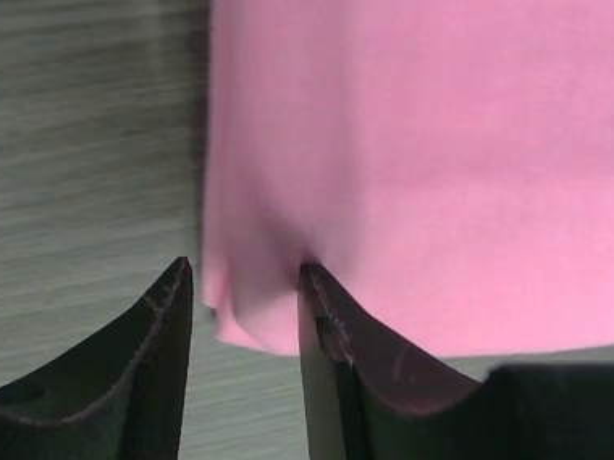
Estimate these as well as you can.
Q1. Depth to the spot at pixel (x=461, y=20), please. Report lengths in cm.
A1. about 12.8 centimetres

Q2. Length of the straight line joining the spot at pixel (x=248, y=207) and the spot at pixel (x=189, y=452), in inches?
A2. about 4.0 inches

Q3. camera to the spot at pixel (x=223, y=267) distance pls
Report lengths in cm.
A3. about 16.4 centimetres

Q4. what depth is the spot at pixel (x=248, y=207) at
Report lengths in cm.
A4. about 14.7 centimetres

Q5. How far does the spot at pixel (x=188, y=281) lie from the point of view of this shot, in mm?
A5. about 131 millimetres

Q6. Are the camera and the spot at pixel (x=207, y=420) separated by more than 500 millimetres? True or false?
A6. false

